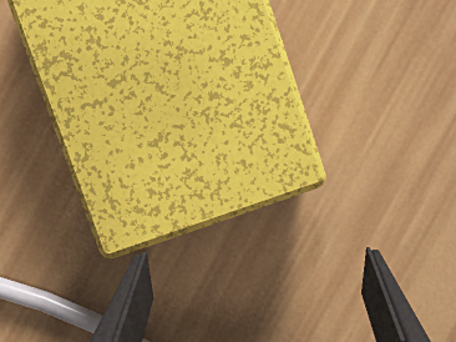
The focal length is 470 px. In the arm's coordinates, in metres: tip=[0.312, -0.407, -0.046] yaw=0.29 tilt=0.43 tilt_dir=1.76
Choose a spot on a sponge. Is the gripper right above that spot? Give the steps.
Sponge: at (151, 40)
Going straight down, the gripper lands at: (251, 244)
Offset right in the image ≈ -0.029 m
Offset up in the image ≈ 0.067 m
Image right, in the arm's axes = (cos(yaw), sin(yaw)) = (cos(0.29), sin(0.29)) = (0.958, 0.286)
Image up, in the arm's axes = (-sin(yaw), cos(yaw)) = (-0.286, 0.958)
Move = offset right * image right + offset up * image up = -0.029 * (0.958, 0.286) + 0.067 * (-0.286, 0.958) = (-0.047, 0.056) m
Target = tip + move = (0.312, -0.407) + (-0.047, 0.056) = (0.265, -0.351) m
Length of the move = sqrt((-0.047)^2 + 0.056^2) = 0.073 m
Lined up (within 0.02 m)? 0.073 >= 0.02, so no
